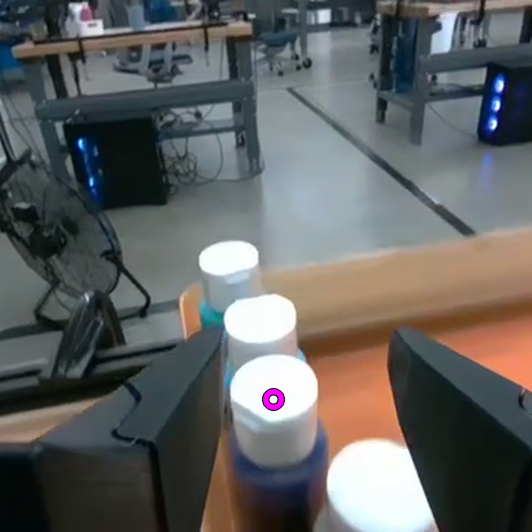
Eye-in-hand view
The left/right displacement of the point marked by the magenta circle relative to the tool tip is 0.7 cm left.
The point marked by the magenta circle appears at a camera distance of 14.2 cm.
